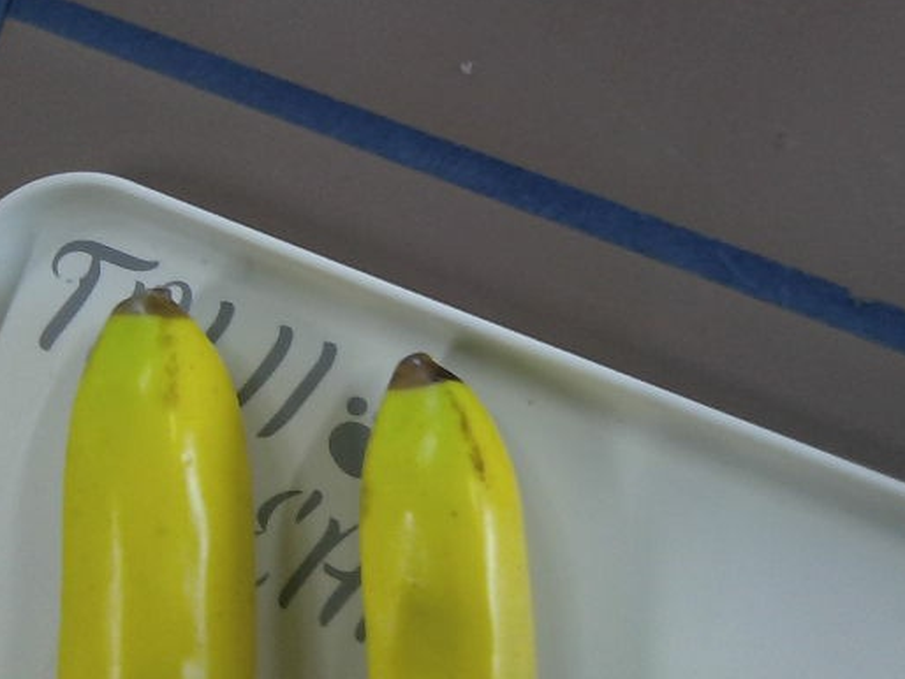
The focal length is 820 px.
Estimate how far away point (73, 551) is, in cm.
17.3
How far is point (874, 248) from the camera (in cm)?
19.3
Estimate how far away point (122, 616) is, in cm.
16.8
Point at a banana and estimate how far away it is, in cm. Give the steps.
Position in the image: (446, 572)
Opposite edges: (359, 523), (521, 513)
Apparent span = √((521 - 359)² + (523 - 513)²) = 162 px
True span ≈ 3.4 cm
Depth = focal length · true span / apparent span = 820 · 3.4 / 162 = 17.2 cm
